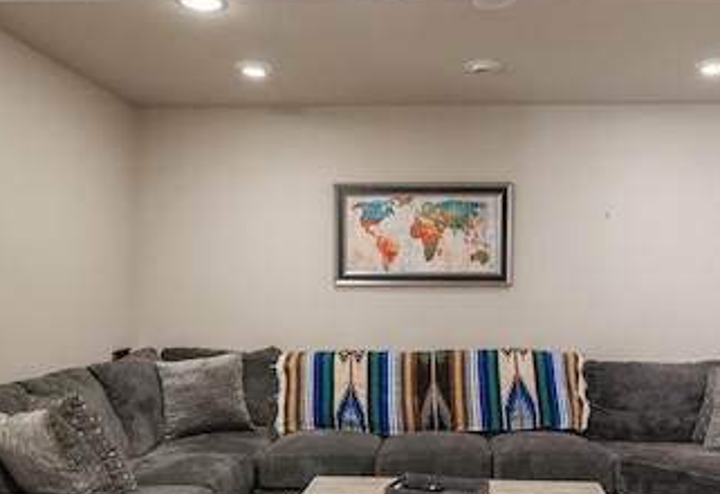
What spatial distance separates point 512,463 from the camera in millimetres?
2908

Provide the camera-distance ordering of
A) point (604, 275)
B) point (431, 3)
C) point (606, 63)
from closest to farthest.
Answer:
point (431, 3), point (606, 63), point (604, 275)

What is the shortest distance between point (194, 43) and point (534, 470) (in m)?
2.66

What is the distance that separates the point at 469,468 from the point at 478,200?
5.62 ft

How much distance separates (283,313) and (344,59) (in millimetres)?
1682

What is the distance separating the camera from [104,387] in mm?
3332

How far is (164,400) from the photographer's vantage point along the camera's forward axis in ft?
11.8

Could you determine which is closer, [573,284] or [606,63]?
[606,63]

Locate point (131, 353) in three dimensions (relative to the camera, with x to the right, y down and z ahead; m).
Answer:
(-1.34, 0.67, 3.95)

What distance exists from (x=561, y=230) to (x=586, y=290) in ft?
1.40

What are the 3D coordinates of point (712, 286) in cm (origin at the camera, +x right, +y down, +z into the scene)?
(226, 24, 352)

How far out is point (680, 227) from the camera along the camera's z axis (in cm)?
359

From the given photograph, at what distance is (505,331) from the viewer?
12.5ft

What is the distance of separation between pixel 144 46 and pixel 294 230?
135 cm

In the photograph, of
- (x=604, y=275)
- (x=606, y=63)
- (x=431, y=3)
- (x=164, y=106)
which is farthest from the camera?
(x=164, y=106)

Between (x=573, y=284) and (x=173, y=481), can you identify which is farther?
(x=573, y=284)

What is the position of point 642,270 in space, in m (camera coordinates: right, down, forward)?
(1.83, 0.15, 3.64)

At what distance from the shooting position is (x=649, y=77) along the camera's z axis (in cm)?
321

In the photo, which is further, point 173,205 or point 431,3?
point 173,205

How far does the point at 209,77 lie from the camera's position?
369 centimetres

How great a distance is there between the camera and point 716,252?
3.52 meters

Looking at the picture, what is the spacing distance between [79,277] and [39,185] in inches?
21.6

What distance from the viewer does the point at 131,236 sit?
429cm
